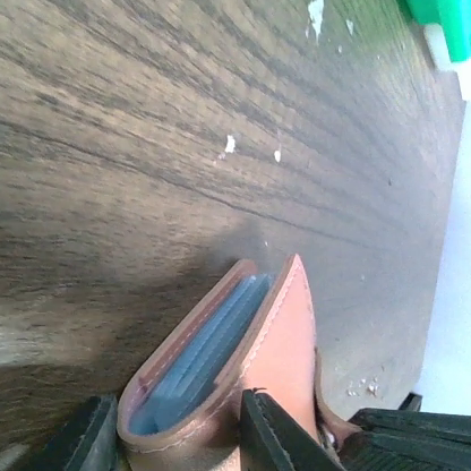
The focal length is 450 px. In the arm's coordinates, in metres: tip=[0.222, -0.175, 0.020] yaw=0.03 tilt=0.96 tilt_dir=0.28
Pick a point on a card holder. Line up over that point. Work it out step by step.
Card holder: pixel (246, 337)
Going straight down, the gripper lands at: (179, 421)
Gap right in the image ≈ 0.019 m
Gap up in the image ≈ 0.013 m
Image right, in the arm's axes = (cos(yaw), sin(yaw)) = (cos(0.03), sin(0.03)) = (1.000, 0.030)
Image up, in the arm's axes = (-sin(yaw), cos(yaw)) = (-0.030, 1.000)
Move = gap right · image right + gap up · image up = 0.019 · (1.000, 0.030) + 0.013 · (-0.030, 1.000) = (0.019, 0.014) m
Goal = tip + move = (0.222, -0.175) + (0.019, 0.014) = (0.241, -0.161) m
Length of the move = √(0.019² + 0.014²) = 0.024 m
Lined up before moving (within 0.02 m)? 0.024 ≥ 0.02, so no
